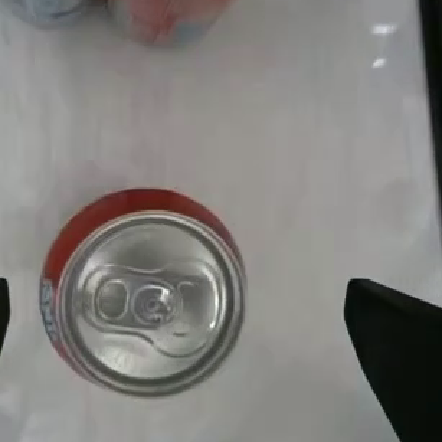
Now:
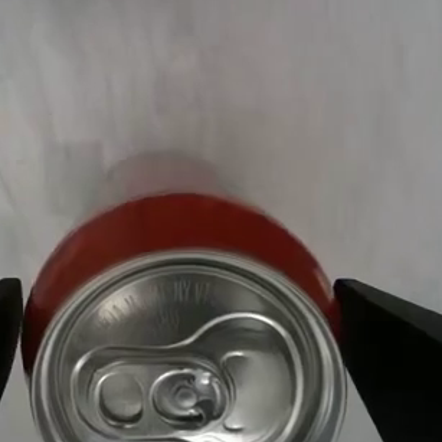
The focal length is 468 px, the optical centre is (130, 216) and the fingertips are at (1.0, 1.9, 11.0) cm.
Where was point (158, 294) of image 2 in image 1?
[143, 239]
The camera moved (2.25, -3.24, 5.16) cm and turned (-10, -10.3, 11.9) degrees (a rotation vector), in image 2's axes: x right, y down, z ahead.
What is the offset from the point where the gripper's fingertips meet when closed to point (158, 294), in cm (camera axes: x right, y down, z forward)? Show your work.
In image 1: (143, 239)
Lens distortion: small
With the camera's turn undone = (143, 239) rotated by (10, 10.3, -11.9) degrees = (225, 145)
Shift in y = 145 - 294 = -149 px
Pixels from centre = 145 - 216 = -71 px
Depth = (focal length · move down - pixels from centre · move ahead) / shift = (468 · (-3.24) - (-71) · 5.16) / (-149) = (-1516.32 - (-366.36)) / (-149) = -1149.96 / (-149) = 7.7 cm
Right of the camera = (x - centre x) · depth / focal length = (158 - 130) · 7.7 / 468 = 0.5 cm
Down from the camera = (y - centre y) · depth / focal length = (294 - 216) · 7.7 / 468 = 1.3 cm
From the fingertips = (right, down, depth) - fingertips = (0.5, 1.3, 7.7) - (1.0, 1.9, 11.0) = (-0.5, -0.6, -3.3) cm
Between the fingers? maybe
